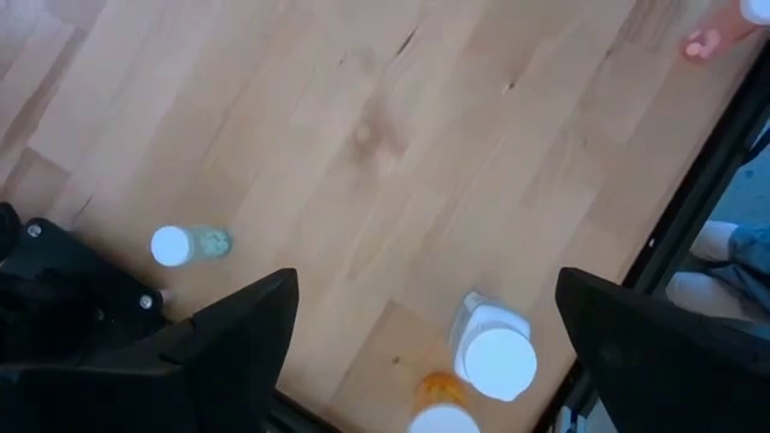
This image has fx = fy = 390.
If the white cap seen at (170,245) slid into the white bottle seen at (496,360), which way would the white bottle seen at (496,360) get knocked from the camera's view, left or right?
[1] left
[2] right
2

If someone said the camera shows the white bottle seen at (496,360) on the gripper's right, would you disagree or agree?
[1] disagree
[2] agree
2

